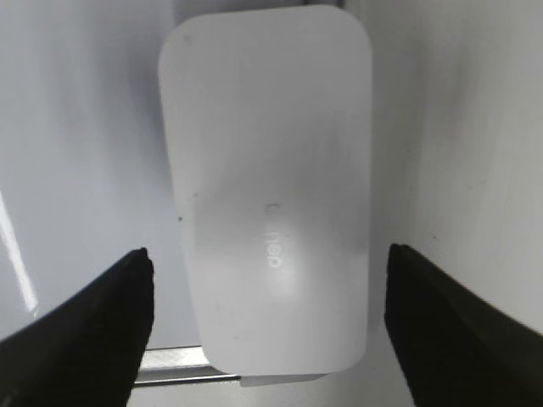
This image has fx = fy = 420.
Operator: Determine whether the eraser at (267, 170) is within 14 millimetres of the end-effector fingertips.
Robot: nope
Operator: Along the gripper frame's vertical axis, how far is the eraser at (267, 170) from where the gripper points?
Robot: 24 millimetres up
